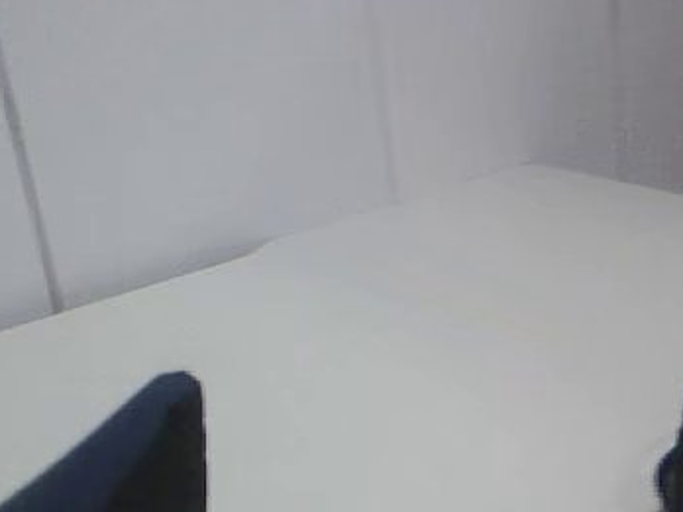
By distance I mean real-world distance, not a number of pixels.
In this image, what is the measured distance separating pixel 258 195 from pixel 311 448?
35.0 centimetres

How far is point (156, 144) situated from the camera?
82.2 centimetres

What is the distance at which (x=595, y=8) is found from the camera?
3.408 ft

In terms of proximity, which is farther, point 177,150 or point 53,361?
point 177,150

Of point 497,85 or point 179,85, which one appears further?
point 497,85

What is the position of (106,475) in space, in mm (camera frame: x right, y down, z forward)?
(-22, 20, 95)

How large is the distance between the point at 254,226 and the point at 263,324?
0.168 meters

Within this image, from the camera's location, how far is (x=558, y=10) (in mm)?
1011

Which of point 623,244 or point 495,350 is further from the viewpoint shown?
point 623,244

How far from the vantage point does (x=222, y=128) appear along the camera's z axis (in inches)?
33.44

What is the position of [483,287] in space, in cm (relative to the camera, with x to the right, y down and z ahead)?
(11.5, 2.5, 77.5)

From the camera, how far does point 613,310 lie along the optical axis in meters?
0.711

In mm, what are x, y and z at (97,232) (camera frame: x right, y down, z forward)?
(-200, -20, 819)

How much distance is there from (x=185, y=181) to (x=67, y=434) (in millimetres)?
279

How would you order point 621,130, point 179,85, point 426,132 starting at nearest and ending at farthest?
point 179,85, point 426,132, point 621,130

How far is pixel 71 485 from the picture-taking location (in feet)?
0.308

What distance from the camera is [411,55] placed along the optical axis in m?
0.932

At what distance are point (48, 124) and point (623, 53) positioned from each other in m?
0.645

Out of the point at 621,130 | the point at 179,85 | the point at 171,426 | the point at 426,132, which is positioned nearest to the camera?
the point at 171,426

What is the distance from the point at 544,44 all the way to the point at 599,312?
0.409 metres

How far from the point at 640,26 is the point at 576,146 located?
0.526ft

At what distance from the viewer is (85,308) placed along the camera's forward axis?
81.2 cm

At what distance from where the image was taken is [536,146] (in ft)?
3.449
